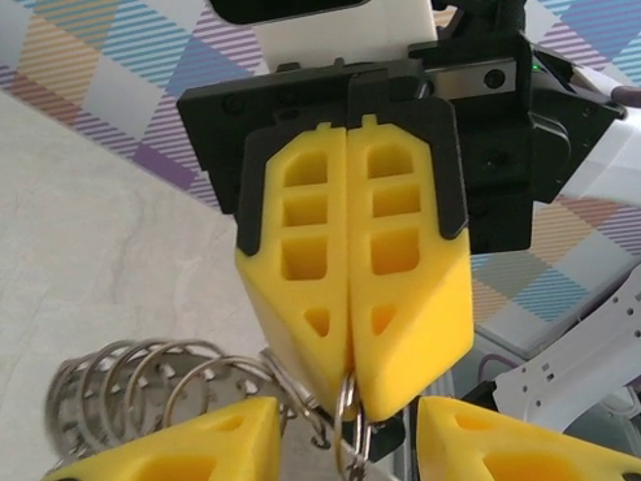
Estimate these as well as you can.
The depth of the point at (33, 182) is 554 mm.
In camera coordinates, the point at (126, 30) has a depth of 636 mm.
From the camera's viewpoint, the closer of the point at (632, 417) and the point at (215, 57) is the point at (215, 57).
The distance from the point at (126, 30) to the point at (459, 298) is 657 mm.
